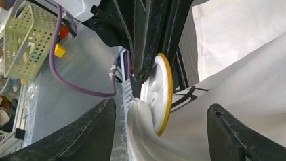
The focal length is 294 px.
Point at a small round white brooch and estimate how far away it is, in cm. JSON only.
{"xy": [158, 92], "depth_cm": 13.9}
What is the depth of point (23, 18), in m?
1.023
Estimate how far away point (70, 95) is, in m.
0.714
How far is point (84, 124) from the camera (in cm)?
10.6
